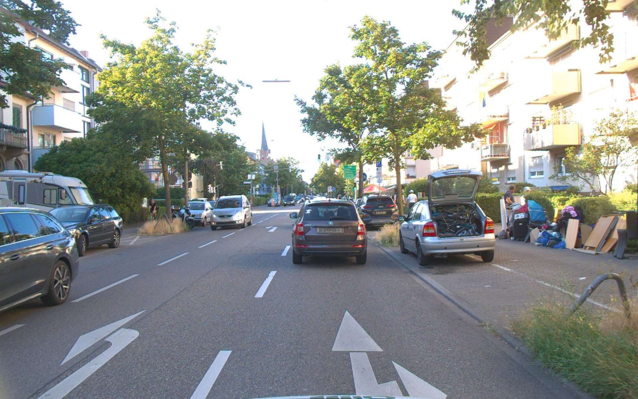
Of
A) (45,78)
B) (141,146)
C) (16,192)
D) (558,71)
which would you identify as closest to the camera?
(45,78)

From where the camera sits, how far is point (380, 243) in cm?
1792

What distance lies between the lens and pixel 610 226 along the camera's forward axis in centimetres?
1264

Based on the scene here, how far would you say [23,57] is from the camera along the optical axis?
1000 centimetres

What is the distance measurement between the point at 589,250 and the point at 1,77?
13740mm

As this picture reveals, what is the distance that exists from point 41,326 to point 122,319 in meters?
1.00

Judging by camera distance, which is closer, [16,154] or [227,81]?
[227,81]

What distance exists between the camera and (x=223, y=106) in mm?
25925

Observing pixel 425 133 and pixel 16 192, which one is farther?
pixel 16 192

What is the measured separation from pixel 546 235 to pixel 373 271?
6136mm

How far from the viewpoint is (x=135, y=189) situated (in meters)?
32.0

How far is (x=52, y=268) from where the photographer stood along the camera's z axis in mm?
7799

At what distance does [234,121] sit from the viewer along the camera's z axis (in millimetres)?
29166

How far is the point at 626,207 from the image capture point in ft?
39.5

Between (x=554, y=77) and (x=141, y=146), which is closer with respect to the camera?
(x=141, y=146)

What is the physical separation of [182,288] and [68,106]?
3680cm

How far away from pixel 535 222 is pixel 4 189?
2356 centimetres

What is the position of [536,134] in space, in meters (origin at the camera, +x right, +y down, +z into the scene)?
(12.39, -3.44, 31.24)

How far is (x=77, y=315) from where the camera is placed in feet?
23.8

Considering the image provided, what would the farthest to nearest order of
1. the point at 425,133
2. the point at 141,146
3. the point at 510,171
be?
the point at 510,171 > the point at 141,146 > the point at 425,133

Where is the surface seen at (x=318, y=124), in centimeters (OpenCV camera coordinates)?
(-41, -450, 3548)

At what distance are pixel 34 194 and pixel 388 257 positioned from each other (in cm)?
1939

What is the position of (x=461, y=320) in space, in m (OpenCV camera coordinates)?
(1.71, 1.47, 6.65)
